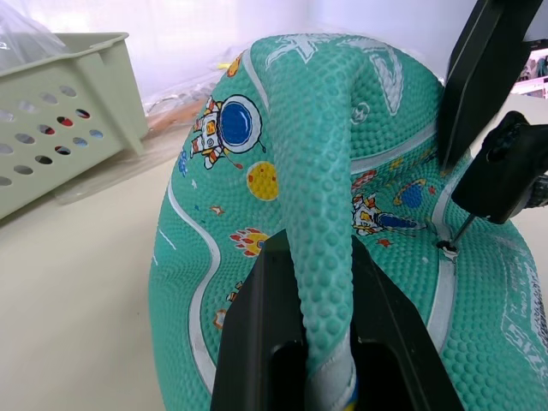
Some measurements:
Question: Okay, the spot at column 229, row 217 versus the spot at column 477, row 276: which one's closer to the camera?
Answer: The spot at column 477, row 276

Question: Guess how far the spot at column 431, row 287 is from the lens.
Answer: Approximately 95 mm

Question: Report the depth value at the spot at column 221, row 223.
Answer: Approximately 122 mm

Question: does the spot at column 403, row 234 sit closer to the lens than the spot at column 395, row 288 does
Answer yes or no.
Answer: No

